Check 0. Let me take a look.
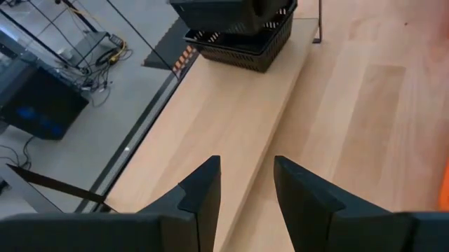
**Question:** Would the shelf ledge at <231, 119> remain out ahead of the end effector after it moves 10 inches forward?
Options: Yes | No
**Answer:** No

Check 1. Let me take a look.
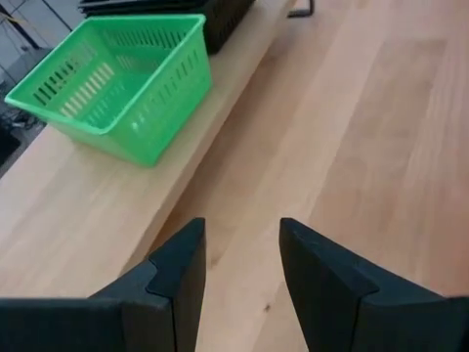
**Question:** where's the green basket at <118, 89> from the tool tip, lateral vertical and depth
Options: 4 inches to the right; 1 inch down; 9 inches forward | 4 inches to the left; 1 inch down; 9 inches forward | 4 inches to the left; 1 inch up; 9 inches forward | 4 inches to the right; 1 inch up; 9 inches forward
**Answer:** 4 inches to the left; 1 inch up; 9 inches forward

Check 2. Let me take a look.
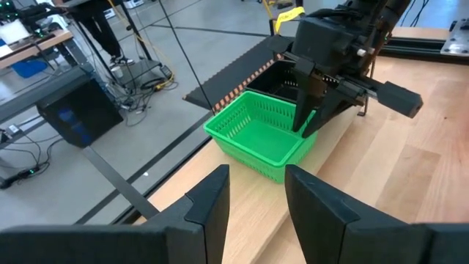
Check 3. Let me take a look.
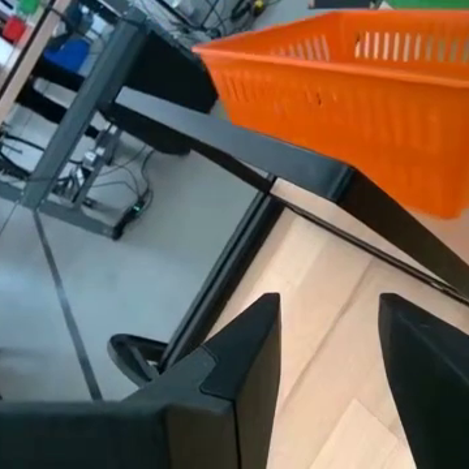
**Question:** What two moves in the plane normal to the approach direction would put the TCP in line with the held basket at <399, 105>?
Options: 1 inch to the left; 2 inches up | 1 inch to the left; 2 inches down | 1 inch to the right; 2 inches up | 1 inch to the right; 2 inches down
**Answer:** 1 inch to the right; 2 inches up

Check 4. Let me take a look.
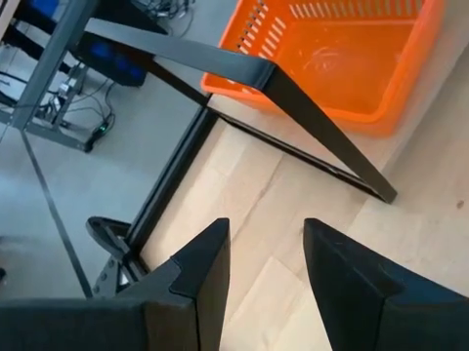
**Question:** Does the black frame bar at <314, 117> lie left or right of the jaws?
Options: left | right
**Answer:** right

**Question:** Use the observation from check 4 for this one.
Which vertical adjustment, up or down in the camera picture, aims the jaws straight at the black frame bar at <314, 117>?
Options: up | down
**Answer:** up

